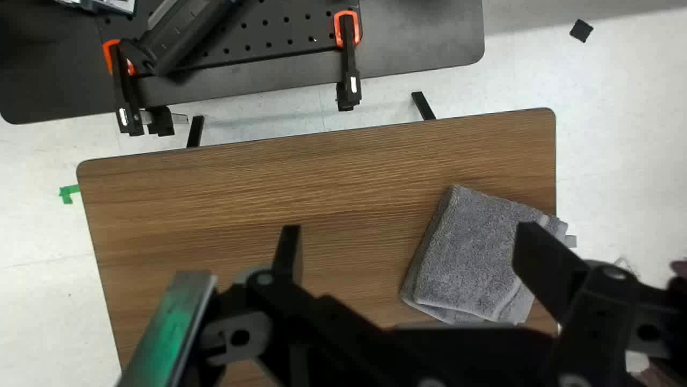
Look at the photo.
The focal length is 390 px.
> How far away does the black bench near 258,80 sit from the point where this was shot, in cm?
50.8 cm
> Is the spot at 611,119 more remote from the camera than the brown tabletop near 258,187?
Yes
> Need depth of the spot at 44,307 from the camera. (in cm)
122.2 cm
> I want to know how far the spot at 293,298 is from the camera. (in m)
0.104 m
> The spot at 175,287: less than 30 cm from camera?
Yes
